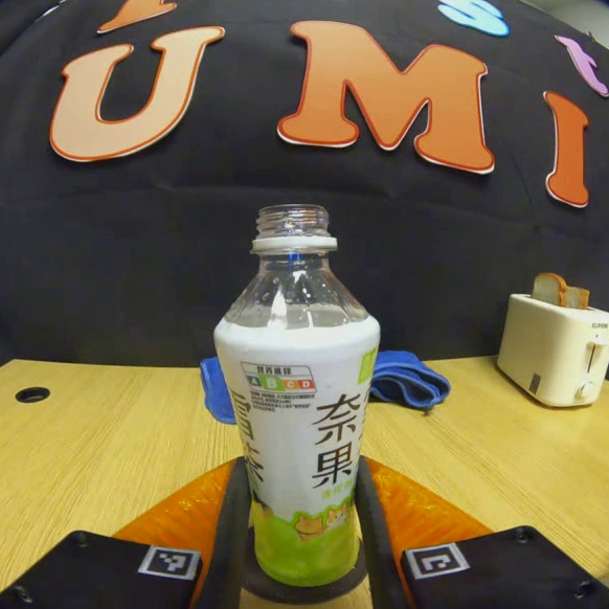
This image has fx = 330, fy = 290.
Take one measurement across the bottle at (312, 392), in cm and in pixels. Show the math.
Physical size: about 4.3 cm
Edges: (234, 407), (370, 381)
Apparent size = sqrt((370 - 234)^2 + (407 - 381)^2) = 138 px
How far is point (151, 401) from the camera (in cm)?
38.2
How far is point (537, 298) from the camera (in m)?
0.465
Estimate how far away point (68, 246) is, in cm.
40.1
